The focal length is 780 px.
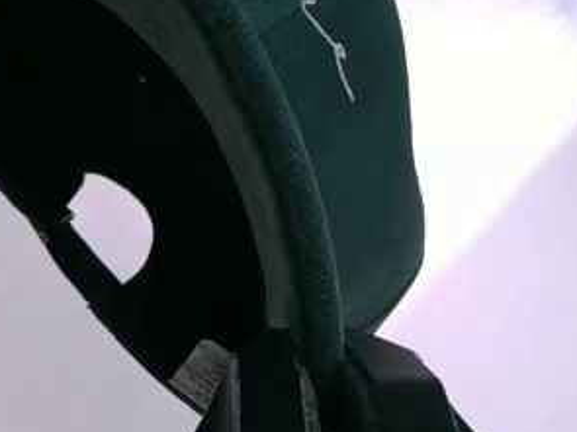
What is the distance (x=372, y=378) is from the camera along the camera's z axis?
79 mm

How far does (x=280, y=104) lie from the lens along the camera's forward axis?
0.280ft

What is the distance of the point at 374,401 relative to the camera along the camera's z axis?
7.6cm

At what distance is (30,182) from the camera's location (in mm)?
203

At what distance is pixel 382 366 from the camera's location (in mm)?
82

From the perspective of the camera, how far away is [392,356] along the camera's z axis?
0.276 ft

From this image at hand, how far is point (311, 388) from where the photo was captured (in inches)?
3.29
